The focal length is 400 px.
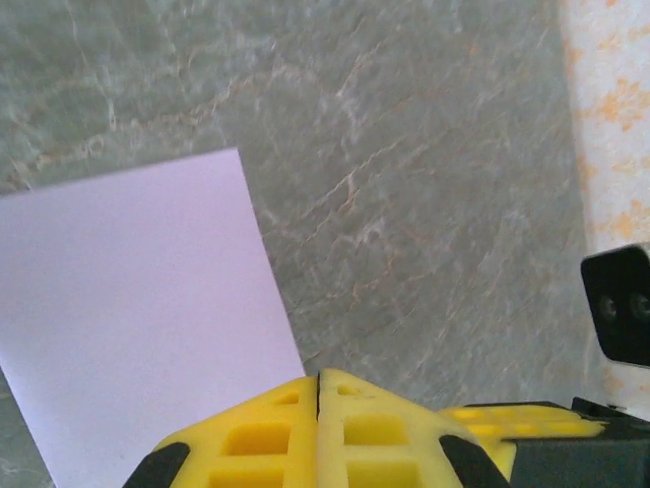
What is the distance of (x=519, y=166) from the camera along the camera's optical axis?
346 millimetres

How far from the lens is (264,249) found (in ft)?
0.574

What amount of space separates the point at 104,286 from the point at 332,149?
0.122 meters

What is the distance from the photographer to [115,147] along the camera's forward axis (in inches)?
5.41

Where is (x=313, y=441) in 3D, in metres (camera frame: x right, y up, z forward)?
(-0.001, -0.030, 0.062)

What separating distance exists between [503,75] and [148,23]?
11.57 inches

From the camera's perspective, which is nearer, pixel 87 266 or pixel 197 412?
pixel 87 266

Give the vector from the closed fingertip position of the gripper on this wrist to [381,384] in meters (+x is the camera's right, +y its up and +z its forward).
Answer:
(0.033, -0.042, 0.126)

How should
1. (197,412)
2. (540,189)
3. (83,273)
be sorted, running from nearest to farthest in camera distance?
(83,273), (197,412), (540,189)

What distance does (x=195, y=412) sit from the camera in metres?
0.152

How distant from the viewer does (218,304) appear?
0.160m

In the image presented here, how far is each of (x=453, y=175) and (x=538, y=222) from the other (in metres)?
0.147

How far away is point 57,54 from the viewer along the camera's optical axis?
127mm

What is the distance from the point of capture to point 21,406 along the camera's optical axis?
0.387 feet

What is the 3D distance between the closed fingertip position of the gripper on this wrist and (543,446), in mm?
64

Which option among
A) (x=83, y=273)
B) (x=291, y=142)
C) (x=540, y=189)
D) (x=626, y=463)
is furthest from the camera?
(x=540, y=189)

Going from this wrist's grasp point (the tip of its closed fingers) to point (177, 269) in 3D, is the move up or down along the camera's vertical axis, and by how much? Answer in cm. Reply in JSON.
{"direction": "up", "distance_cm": 2.5}

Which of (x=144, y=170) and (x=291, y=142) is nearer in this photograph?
(x=144, y=170)

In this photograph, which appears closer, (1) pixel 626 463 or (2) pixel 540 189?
(1) pixel 626 463

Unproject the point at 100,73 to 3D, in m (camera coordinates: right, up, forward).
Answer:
(-0.075, 0.058, 0.135)

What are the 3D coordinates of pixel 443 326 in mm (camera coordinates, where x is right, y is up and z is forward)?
(80, -53, 260)

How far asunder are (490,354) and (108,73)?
294mm

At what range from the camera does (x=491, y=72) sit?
31.9cm

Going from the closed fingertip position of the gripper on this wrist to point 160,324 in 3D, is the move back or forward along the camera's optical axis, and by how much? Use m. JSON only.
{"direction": "forward", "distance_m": 0.051}

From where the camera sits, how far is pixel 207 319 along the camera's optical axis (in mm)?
157

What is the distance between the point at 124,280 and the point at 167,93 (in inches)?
2.80

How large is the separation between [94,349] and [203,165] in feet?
0.252
